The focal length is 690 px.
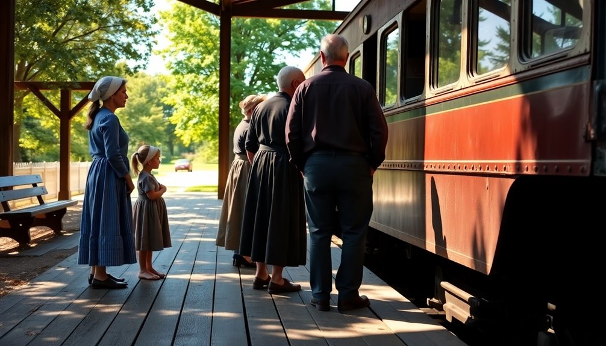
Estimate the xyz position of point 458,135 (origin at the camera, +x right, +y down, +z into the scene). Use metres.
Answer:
(1.05, -0.25, 4.70)

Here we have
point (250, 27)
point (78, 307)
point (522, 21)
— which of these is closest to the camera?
point (522, 21)

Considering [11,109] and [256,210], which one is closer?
[256,210]

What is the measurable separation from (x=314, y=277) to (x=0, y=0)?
25.5ft

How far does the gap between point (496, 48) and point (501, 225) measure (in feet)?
3.67

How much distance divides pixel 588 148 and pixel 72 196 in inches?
894

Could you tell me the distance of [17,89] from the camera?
19.4 meters

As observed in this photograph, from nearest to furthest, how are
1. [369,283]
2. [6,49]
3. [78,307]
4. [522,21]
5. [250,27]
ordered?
1. [522,21]
2. [78,307]
3. [369,283]
4. [6,49]
5. [250,27]

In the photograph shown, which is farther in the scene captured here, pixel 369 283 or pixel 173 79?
pixel 173 79

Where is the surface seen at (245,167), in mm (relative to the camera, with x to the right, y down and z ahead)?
(-558, -53, 6742)

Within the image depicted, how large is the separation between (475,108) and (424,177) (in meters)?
1.19

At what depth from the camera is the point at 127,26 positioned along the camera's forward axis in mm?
20656

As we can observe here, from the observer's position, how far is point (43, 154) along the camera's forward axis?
44.3 metres

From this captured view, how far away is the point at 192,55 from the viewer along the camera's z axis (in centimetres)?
3003

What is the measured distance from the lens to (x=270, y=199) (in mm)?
5484

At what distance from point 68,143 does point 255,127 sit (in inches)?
575

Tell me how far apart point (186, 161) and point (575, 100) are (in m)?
65.9

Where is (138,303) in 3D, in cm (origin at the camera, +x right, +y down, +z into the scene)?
(-120, 96, 509)

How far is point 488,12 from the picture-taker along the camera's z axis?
439 cm

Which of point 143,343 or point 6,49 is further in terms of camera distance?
point 6,49

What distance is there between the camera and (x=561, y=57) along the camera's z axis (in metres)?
3.36

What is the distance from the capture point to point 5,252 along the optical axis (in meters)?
8.84

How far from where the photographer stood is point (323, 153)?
4.80 metres
